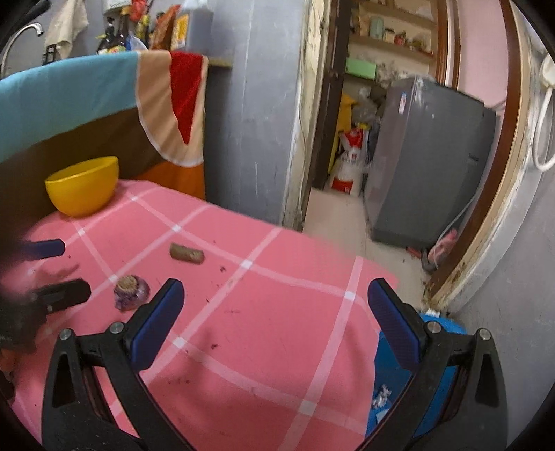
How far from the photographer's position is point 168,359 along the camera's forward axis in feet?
0.397

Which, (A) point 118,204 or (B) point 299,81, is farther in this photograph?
(B) point 299,81

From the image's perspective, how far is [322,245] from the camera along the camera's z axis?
0.804 feet

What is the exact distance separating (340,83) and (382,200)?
76.3 cm

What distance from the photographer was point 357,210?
4.305 feet

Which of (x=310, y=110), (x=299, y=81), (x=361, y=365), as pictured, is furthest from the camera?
(x=310, y=110)

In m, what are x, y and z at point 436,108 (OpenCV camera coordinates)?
(0.660, -0.475, 0.605)

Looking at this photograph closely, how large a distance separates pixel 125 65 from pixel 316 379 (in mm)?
473

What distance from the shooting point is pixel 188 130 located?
1.452 ft

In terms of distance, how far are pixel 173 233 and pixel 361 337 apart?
0.751 ft

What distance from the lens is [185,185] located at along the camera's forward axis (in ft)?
1.638

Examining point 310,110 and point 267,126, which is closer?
point 310,110

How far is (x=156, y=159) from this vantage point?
40.9cm

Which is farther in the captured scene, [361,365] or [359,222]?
[359,222]

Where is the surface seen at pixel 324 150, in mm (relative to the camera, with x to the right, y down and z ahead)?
(310, -495, 1332)

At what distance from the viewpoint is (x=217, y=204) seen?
30.65 inches

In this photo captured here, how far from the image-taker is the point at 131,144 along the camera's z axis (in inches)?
13.16

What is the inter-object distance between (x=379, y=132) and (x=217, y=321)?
4.817 feet

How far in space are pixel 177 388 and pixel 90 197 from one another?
26.9 centimetres

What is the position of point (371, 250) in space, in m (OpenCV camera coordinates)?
(0.477, 0.129, 1.008)

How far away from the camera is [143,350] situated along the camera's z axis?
61 millimetres

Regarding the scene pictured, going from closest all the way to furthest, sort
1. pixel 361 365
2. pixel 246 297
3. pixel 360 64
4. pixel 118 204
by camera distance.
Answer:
pixel 361 365 → pixel 246 297 → pixel 118 204 → pixel 360 64

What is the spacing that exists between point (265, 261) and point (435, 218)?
3.349ft
